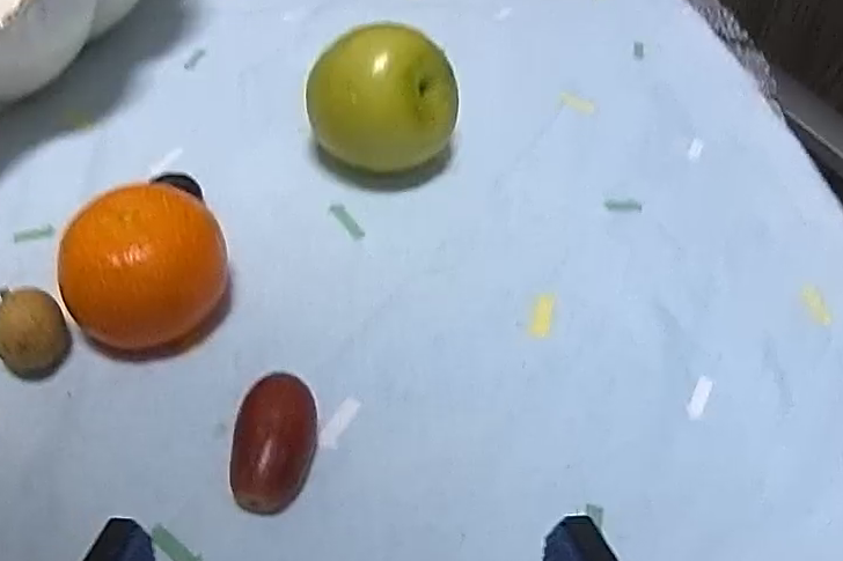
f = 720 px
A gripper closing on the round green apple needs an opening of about 4.6 cm.
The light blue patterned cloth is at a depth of 19.2 cm.
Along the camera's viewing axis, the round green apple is 20.0 cm out.
